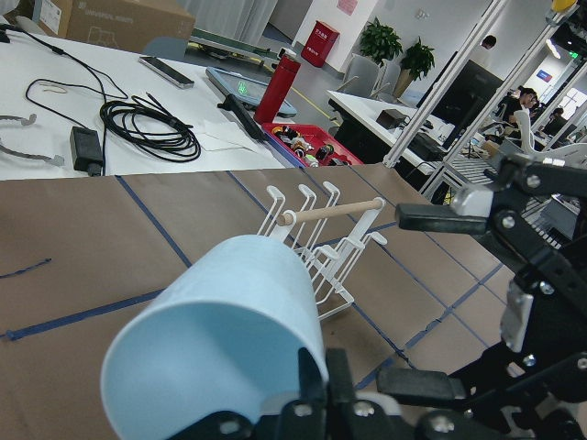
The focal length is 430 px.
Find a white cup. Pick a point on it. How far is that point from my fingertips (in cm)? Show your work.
Where the fingertips would meet: pixel (328, 374), depth ≈ 16.0 cm
White cup: pixel (216, 341), depth ≈ 20.3 cm
Forward = object depth − fingertip depth = 20.3 − 16.0 = 4.3 cm
Right of the fingertips ≈ -5.0 cm
Down from the fingertips ≈ 0.0 cm
Total distance = √(forward² + right² + down²) = √(4.3² + (-5.0)² + 0.0²) = 6.6 cm
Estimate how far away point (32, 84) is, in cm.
91.1
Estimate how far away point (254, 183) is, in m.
0.886
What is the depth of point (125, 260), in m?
0.555
